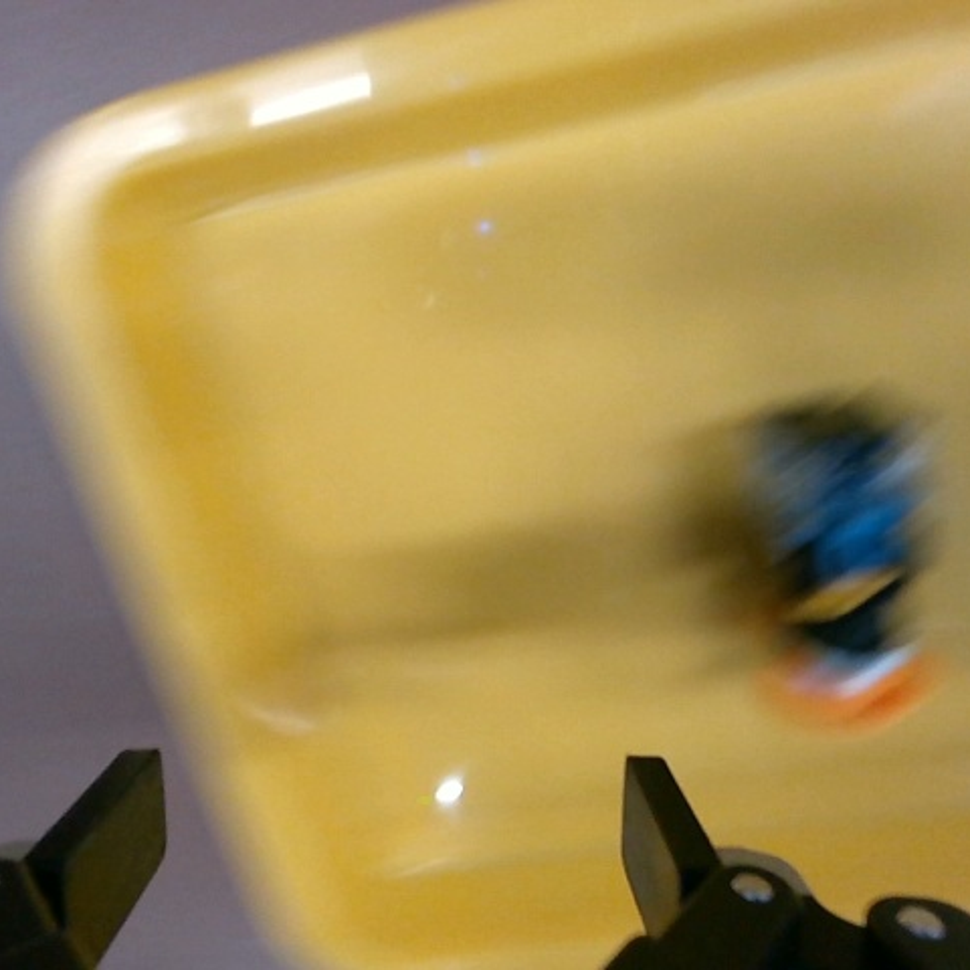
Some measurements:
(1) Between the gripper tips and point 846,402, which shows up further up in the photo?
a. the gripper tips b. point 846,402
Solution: b.
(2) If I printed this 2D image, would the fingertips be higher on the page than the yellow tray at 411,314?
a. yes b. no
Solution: b.
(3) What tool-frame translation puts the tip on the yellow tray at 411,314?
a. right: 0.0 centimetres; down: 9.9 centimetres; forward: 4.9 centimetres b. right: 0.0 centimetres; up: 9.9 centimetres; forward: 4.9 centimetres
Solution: b.
